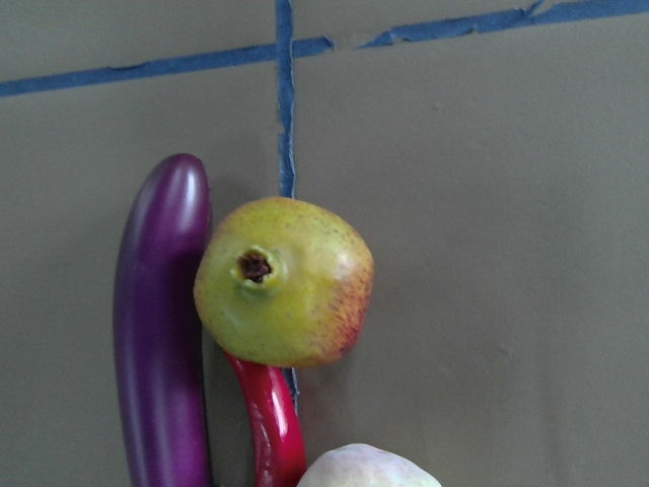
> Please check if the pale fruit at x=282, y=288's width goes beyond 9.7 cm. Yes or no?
No
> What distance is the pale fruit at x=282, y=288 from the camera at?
Roughly 17.4 cm from the viewpoint.
